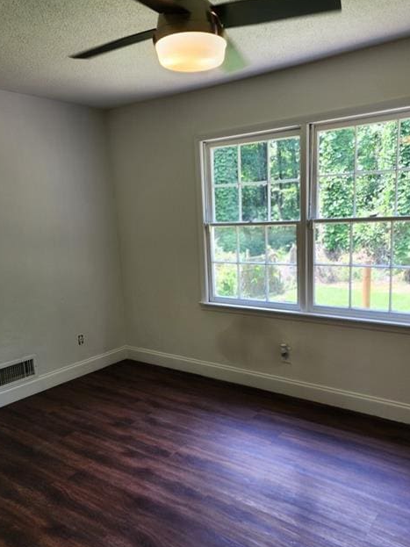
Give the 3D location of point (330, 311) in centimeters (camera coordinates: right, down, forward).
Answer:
(98, 30, 311)

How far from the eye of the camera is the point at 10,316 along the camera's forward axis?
136 inches

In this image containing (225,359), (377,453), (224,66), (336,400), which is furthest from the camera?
(225,359)

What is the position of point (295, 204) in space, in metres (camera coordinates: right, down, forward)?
(0.71, -0.54, 3.17)

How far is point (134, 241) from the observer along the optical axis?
166 inches

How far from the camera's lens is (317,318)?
312cm

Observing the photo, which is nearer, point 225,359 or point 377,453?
point 377,453

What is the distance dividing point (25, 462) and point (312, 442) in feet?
6.19

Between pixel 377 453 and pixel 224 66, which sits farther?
pixel 377 453

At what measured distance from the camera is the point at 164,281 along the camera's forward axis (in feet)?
13.3

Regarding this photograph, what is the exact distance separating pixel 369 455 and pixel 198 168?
8.54ft

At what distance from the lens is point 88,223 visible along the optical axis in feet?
13.3

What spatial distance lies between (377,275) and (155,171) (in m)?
2.23

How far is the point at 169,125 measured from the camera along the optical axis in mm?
3753

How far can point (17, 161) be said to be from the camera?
3469 millimetres

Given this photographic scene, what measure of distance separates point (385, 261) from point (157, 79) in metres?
2.19

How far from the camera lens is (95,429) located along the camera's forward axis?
9.74 feet

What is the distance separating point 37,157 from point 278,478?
3.19 meters

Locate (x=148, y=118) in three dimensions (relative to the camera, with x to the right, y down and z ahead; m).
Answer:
(-0.53, -1.46, 3.87)

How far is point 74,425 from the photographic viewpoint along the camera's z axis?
10.0ft

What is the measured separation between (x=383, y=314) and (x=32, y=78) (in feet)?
10.2

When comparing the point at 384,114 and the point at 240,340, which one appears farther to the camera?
the point at 240,340

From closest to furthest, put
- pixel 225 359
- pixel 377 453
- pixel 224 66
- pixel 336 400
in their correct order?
pixel 224 66
pixel 377 453
pixel 336 400
pixel 225 359
